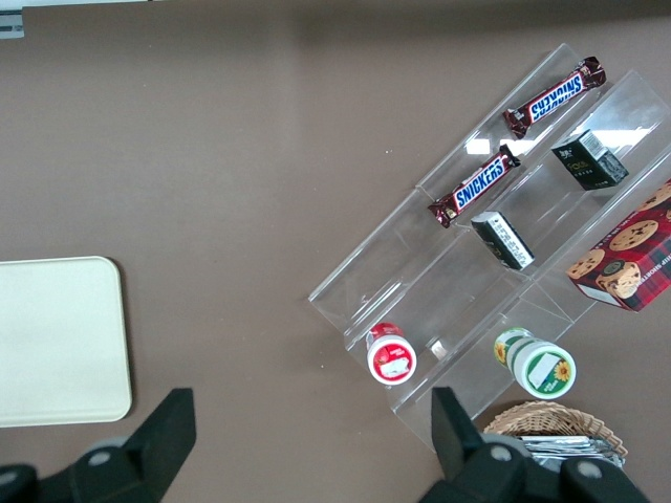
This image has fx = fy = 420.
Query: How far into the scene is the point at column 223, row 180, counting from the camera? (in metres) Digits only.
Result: 0.610
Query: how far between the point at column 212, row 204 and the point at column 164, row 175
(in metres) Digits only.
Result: 0.081
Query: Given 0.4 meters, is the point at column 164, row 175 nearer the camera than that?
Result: No.
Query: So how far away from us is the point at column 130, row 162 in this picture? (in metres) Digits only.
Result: 0.607
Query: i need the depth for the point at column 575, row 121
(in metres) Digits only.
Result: 0.582
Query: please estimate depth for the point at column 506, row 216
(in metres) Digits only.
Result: 0.607
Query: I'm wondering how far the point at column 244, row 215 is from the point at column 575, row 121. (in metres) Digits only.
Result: 0.486
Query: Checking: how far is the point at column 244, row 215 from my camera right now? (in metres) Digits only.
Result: 0.614
